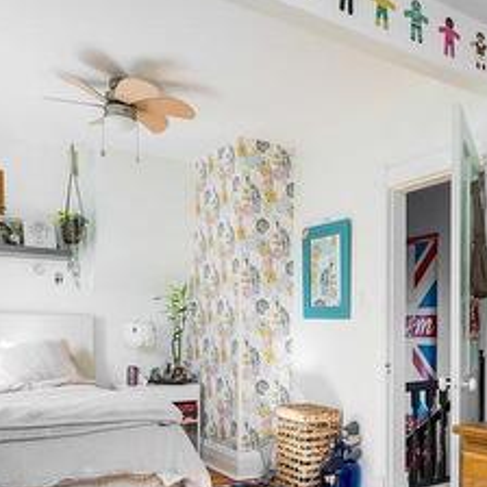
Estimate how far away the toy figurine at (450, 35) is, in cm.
251.7
